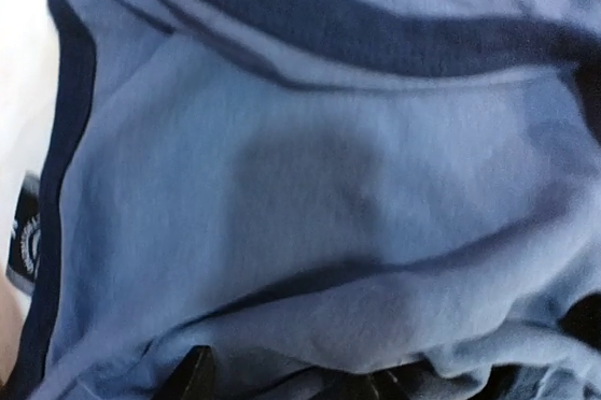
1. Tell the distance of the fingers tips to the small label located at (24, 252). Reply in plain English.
Something like 9.6 cm.
